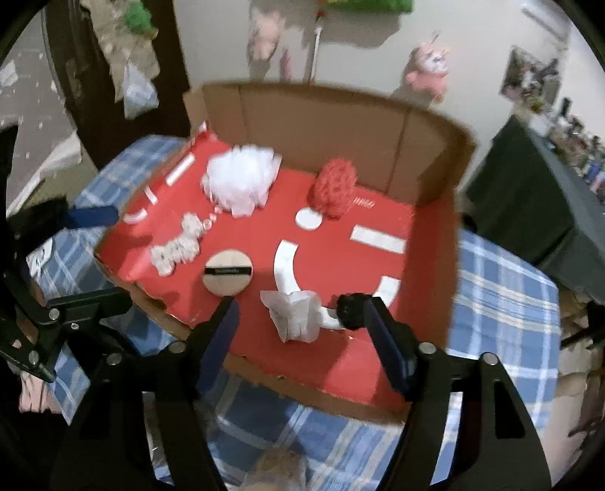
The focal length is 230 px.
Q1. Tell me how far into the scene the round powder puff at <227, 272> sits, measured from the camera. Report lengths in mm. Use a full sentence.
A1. In camera coordinates, the round powder puff at <227, 272> has a depth of 229 mm.

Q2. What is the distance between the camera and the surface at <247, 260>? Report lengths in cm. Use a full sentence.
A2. The estimated depth of the surface at <247, 260> from the camera is 23.8 cm.

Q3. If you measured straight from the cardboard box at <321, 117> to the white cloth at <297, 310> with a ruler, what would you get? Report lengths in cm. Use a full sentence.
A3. In the real scene, the cardboard box at <321, 117> and the white cloth at <297, 310> are separated by 21.6 cm, point to point.

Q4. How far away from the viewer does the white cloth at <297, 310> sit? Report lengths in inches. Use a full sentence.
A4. The range from the camera to the white cloth at <297, 310> is 8.0 in.

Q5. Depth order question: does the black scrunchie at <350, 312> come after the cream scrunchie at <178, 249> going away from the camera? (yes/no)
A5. no

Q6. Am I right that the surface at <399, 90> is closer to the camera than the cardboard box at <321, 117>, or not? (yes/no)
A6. no

